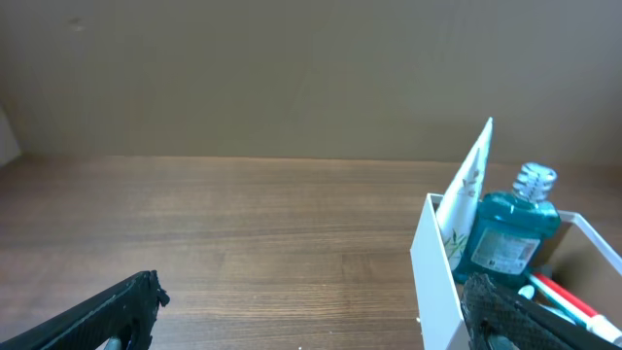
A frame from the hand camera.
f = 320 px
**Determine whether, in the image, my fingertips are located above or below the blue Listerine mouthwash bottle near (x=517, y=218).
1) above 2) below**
2)

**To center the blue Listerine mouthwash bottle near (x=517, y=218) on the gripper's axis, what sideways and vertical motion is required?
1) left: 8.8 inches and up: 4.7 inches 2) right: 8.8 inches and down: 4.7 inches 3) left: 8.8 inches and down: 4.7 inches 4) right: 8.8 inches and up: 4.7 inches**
2)

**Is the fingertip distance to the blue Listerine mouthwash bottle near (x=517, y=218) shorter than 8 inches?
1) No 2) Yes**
1)

